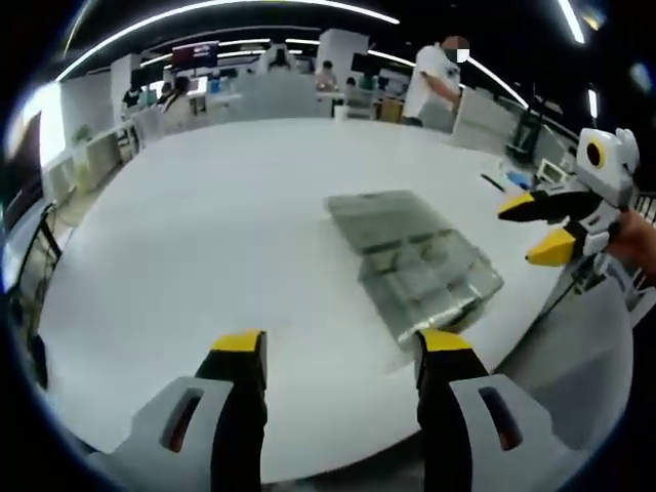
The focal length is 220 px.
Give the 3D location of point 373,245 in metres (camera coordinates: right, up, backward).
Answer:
(0.045, -0.007, -0.263)

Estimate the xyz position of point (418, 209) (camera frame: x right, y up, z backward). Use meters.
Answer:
(0.141, 0.052, -0.356)

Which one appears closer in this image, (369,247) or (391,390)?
(391,390)

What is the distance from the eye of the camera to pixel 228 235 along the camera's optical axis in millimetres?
301

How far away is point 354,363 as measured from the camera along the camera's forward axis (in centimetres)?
18.9

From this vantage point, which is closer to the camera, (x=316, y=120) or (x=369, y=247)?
(x=369, y=247)

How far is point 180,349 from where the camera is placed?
16.5 cm

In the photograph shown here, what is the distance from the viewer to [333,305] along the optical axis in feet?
0.779

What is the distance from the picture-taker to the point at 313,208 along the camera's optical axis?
375 millimetres

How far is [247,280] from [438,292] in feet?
0.721

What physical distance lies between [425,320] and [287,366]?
0.139m

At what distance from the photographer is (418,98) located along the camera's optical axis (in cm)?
129.4

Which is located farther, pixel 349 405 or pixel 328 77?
pixel 328 77

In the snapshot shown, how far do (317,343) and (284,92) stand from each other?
4.162 ft

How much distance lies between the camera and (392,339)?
0.212 metres

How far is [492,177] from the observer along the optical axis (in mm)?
723

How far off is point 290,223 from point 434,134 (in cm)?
127.6
